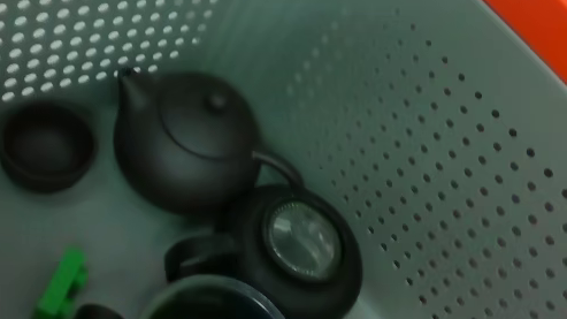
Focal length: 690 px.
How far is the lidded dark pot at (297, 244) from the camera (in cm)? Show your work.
Physical size ≈ 7.4 cm
Opposite edges: (216, 226), (361, 286)
Size in the image = √((361 − 216)² + (286 − 226)²) = 157 px
Depth = focal length × physical size / size in the image = 690 × 7.4 / 157 = 32.5 cm
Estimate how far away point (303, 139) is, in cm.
38.5
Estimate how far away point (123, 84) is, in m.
0.36
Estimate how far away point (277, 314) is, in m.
0.30
